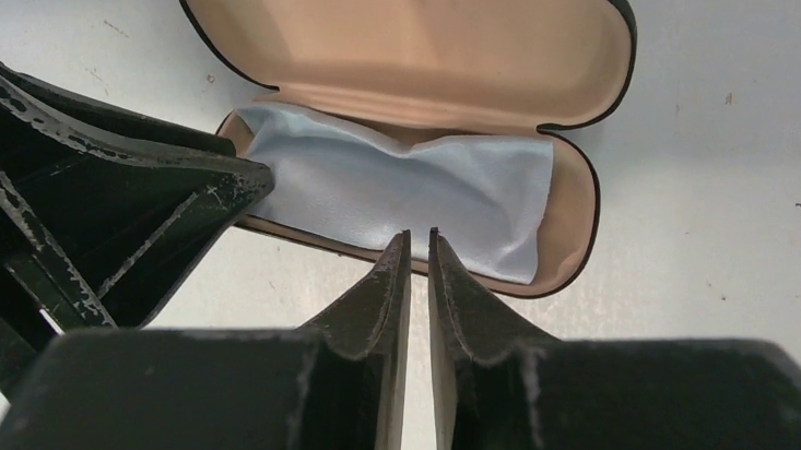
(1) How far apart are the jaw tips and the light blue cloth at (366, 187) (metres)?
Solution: 0.047 metres.
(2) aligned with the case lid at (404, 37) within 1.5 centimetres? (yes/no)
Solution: No.
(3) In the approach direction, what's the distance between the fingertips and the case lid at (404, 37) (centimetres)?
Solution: 7.0 centimetres.
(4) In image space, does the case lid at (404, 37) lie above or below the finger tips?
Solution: Above.
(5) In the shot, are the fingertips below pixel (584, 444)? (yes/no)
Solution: No.
